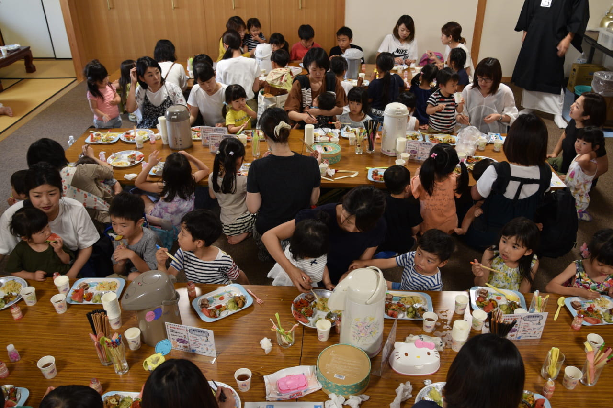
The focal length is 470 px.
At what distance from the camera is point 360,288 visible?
1.74m

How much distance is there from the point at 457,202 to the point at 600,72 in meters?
3.58

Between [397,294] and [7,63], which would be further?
[7,63]

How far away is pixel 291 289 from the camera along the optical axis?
229cm

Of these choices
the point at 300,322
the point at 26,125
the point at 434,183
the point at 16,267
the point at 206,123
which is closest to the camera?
the point at 300,322

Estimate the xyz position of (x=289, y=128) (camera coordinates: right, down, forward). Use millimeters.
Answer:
(-101, -445, 2789)

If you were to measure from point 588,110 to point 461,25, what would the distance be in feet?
11.8

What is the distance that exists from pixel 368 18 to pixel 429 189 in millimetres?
4665

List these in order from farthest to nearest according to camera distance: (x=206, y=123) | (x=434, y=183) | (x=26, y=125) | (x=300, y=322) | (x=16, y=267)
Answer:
1. (x=26, y=125)
2. (x=206, y=123)
3. (x=434, y=183)
4. (x=16, y=267)
5. (x=300, y=322)

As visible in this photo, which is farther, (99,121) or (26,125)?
(26,125)

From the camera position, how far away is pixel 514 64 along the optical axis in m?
7.17

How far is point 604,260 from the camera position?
235 cm

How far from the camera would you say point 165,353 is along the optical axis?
193cm

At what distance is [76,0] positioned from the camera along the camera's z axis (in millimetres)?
7004

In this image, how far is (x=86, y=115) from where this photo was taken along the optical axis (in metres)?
6.18

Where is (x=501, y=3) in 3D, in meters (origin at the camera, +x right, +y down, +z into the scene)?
(2.80, -2.88, 6.76)

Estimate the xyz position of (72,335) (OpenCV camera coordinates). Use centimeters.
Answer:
(-101, 57, 204)

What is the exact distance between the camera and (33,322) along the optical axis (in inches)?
83.1

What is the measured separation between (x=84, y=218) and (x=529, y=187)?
277 cm

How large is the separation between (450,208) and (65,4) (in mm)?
6492

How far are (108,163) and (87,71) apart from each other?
1333mm

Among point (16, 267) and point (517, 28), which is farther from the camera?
point (517, 28)

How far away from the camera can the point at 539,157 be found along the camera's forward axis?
3.02 meters
